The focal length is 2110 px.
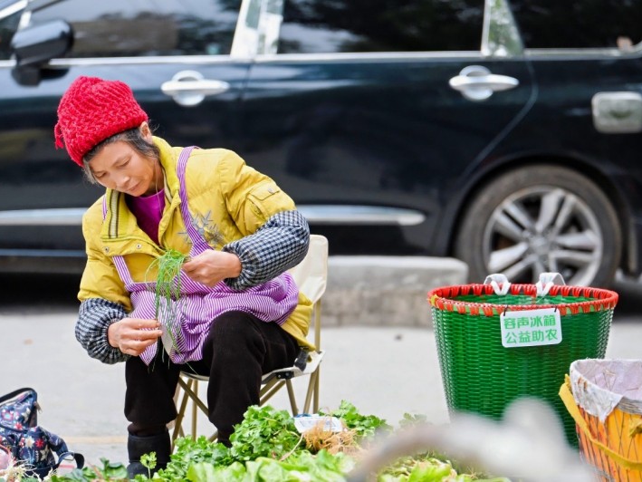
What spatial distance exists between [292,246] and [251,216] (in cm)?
26

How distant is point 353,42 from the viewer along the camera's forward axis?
1024cm

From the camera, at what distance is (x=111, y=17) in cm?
1028

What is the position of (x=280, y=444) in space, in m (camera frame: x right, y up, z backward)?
(-0.09, -0.47, -4.90)

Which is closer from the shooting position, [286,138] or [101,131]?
[101,131]

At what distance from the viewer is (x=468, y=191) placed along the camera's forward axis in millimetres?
10222

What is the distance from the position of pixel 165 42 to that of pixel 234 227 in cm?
453

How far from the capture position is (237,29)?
10264mm

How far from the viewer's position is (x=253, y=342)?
554 cm

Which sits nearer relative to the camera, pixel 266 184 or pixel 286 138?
pixel 266 184

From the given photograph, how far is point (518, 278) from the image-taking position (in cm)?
1031

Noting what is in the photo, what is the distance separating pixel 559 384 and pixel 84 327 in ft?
4.26

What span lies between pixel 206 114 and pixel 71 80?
26.5 inches

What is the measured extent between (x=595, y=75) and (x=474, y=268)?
3.60 feet

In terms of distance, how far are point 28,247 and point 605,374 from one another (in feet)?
18.5

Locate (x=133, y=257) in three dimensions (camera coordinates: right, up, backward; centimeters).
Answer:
(-51, -5, -576)

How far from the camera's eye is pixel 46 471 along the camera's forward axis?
19.0 ft

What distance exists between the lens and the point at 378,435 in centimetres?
486

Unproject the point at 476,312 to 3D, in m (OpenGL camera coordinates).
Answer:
(0.42, -0.19, -5.66)

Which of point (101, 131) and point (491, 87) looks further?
point (491, 87)

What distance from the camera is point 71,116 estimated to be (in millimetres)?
5419
